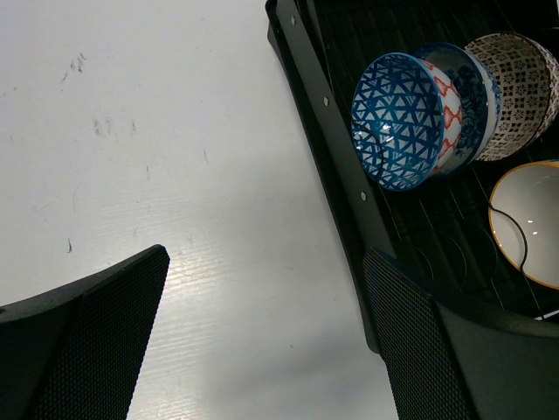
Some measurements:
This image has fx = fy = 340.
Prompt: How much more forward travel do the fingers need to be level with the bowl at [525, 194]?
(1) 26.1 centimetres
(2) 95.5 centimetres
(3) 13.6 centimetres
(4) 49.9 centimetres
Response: (3)

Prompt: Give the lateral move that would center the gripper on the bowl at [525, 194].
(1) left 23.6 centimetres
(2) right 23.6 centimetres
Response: (2)

